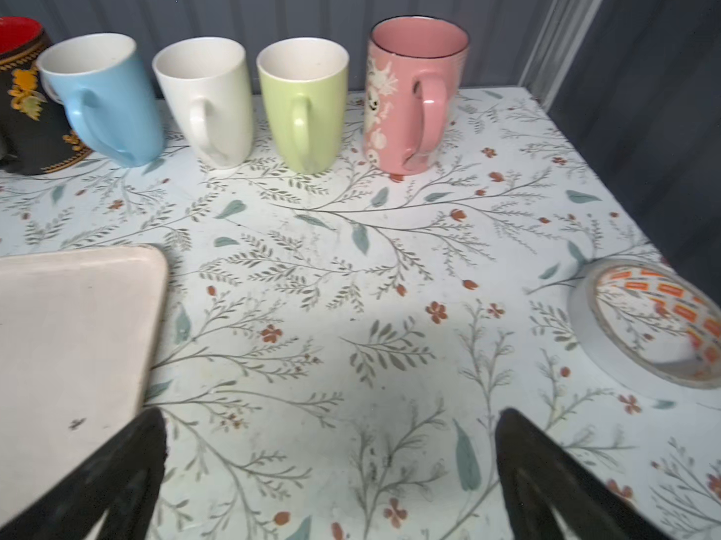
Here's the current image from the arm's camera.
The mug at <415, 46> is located thirty-three centimetres from the end effector's fingertips.
